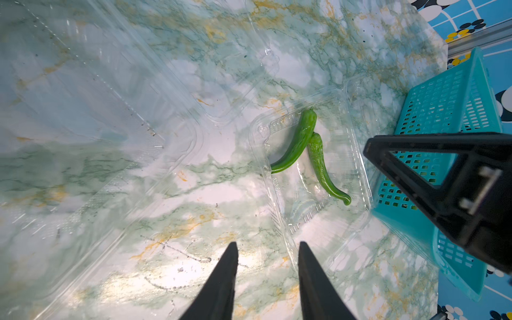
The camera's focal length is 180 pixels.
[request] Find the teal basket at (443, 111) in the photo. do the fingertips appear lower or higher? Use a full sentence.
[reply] The fingertips are lower in the photo.
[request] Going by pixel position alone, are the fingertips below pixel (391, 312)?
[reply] No.
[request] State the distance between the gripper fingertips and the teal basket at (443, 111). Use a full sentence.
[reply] The Euclidean distance from the gripper fingertips to the teal basket at (443, 111) is 36.7 centimeters.
